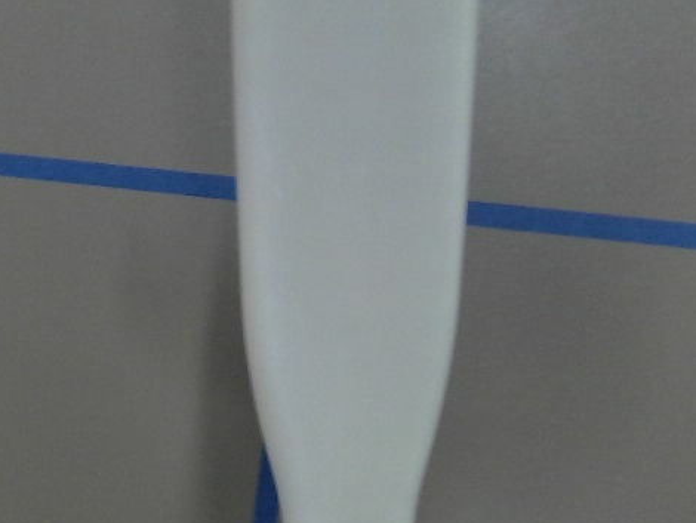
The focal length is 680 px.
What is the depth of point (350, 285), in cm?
13.0
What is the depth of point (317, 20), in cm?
12.7
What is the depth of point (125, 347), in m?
0.293
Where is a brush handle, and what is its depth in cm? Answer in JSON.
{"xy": [356, 74], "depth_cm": 12.8}
